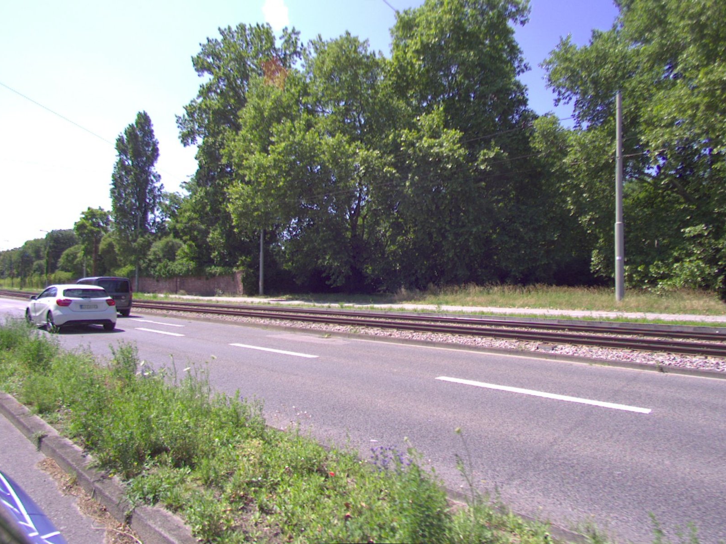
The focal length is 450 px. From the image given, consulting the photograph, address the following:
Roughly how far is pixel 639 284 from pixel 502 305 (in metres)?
9.49

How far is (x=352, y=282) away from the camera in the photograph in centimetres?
3872

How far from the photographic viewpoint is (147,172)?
197 ft

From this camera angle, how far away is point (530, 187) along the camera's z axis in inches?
1395

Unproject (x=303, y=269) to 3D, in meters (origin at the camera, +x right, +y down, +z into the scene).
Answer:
(-5.06, -0.23, 38.66)

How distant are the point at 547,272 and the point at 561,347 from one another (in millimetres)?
23777

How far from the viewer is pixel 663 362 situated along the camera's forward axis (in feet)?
26.8

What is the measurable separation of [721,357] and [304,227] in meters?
35.5

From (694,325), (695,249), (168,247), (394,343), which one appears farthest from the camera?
(168,247)

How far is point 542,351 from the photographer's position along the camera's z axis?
961cm

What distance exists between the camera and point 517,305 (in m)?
22.3

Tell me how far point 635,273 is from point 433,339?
20.0 m

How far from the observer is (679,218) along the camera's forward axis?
83.8 ft

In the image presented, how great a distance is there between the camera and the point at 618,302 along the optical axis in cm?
2008

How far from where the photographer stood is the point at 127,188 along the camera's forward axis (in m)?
60.0

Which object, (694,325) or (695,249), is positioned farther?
(695,249)

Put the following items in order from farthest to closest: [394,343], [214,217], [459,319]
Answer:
[214,217], [459,319], [394,343]

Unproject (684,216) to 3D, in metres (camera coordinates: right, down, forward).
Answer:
(18.08, -3.02, 25.12)

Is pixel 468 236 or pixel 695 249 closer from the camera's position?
pixel 695 249

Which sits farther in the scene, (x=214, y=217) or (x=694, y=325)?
(x=214, y=217)

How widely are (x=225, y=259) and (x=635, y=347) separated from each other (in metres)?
37.9

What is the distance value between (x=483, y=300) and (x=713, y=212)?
536 inches

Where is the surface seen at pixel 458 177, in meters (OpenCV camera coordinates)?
(6.11, -5.86, 28.80)
